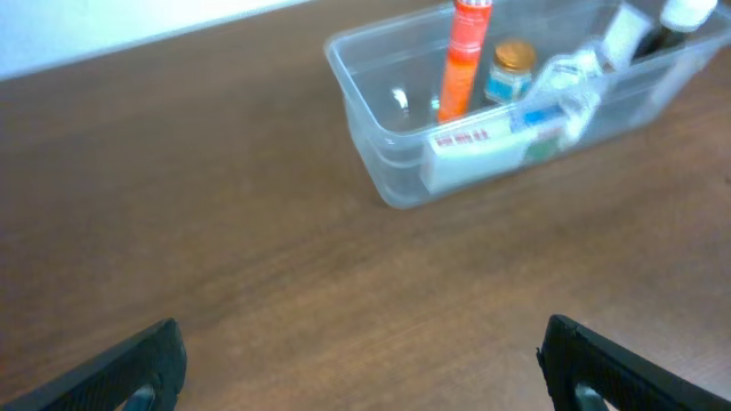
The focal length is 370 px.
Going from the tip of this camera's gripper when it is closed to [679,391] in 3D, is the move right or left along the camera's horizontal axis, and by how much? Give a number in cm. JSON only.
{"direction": "right", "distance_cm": 5.1}

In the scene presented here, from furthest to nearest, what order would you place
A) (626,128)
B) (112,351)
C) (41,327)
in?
(626,128) > (41,327) > (112,351)

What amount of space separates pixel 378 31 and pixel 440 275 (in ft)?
0.687

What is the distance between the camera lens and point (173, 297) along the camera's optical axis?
29.6 cm

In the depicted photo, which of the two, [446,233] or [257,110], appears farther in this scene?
[257,110]

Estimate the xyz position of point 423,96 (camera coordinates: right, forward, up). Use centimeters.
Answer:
(5.9, 38.6, 11.5)

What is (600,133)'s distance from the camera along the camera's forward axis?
34.5 centimetres

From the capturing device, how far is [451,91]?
0.344m

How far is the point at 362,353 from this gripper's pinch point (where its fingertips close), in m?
0.185

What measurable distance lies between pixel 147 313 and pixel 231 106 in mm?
238

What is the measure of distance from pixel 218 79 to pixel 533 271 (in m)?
0.407

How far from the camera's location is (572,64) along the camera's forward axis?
0.376 m

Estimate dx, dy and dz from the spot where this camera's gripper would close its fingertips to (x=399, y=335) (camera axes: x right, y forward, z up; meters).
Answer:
(0.025, 0.176, -0.060)

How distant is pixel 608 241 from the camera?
0.996 feet

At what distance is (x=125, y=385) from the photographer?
7.2 cm

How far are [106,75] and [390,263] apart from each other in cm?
44.2

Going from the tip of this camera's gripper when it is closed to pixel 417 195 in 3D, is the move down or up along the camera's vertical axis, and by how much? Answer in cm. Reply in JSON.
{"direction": "up", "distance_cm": 4.3}

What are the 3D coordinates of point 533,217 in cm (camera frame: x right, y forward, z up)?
(14.5, 32.0, -1.0)

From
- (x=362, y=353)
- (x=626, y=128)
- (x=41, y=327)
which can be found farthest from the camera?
(x=626, y=128)

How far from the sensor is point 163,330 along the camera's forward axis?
8.7cm

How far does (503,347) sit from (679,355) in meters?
0.119

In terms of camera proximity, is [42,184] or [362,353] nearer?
[362,353]

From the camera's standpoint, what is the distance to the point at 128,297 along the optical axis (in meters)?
0.298

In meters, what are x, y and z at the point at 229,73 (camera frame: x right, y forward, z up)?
(-0.169, 0.456, 0.164)

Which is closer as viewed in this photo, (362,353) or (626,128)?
(362,353)

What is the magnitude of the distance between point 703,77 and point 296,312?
0.495m

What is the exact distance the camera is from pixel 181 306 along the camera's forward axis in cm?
29.2
